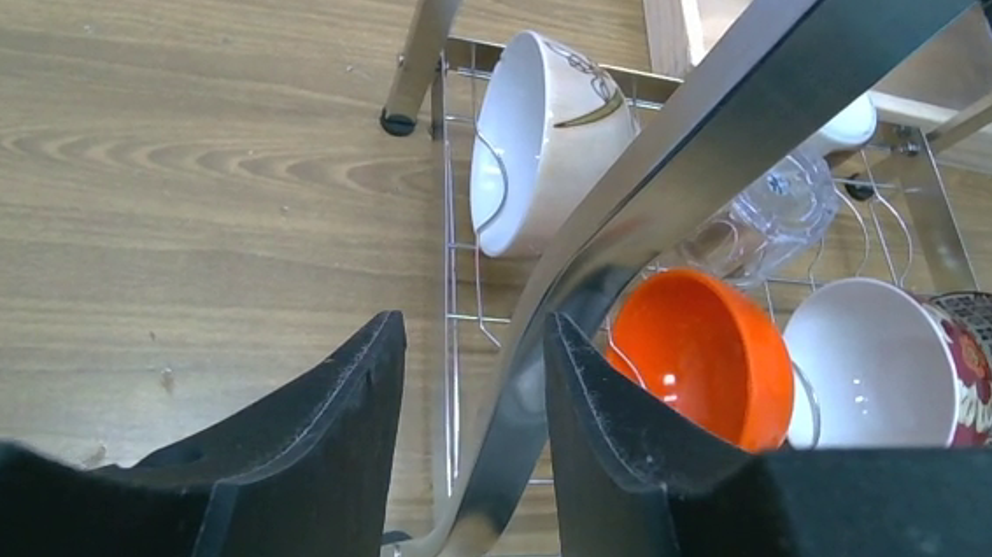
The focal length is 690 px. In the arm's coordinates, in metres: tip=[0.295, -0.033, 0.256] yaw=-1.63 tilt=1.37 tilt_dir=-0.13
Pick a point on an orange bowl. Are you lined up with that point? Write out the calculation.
Orange bowl: pixel (694, 340)
Where the gripper would land if lowered straight down: (347, 485)
Error right in the image: about 0.157 m
Error up in the image: about 0.064 m
Image right, in the arm's axes = (cos(yaw), sin(yaw)) = (cos(-1.63), sin(-1.63)) = (-0.059, -0.998)
Image up, in the arm's axes = (-sin(yaw), cos(yaw)) = (0.998, -0.059)
Move = error right * image right + error up * image up = 0.157 * (-0.059, -0.998) + 0.064 * (0.998, -0.059) = (0.055, -0.160) m
Target = tip + move = (0.295, -0.033) + (0.055, -0.160) = (0.350, -0.193) m
Distance to move = sqrt(0.055^2 + (-0.160)^2) = 0.169 m
Lined up (within 0.02 m)? 0.169 >= 0.02, so no
